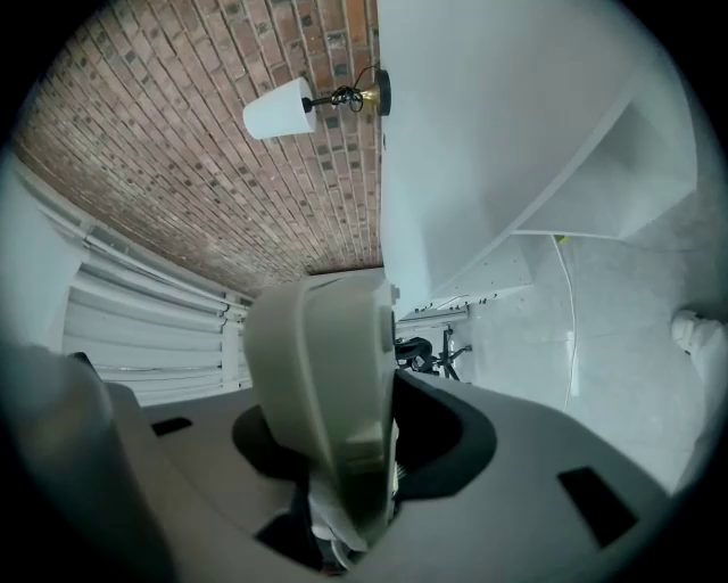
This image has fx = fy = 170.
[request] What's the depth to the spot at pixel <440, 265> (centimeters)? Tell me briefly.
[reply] Measured from the camera, the spot at pixel <440, 265> is 26.4 centimeters away.
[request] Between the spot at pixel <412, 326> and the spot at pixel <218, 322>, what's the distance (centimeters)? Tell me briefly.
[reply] The spot at pixel <412, 326> and the spot at pixel <218, 322> are 194.8 centimeters apart.
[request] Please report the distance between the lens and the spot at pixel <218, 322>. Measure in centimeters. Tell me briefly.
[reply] The camera is separated from the spot at pixel <218, 322> by 149.2 centimeters.
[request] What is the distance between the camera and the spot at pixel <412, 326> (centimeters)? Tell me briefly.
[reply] The spot at pixel <412, 326> has a depth from the camera of 141.2 centimeters.
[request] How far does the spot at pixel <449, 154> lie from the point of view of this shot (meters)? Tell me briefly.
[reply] The estimated depth of the spot at pixel <449, 154> from the camera is 0.171 meters.
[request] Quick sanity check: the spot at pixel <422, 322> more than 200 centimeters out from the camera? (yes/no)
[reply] No
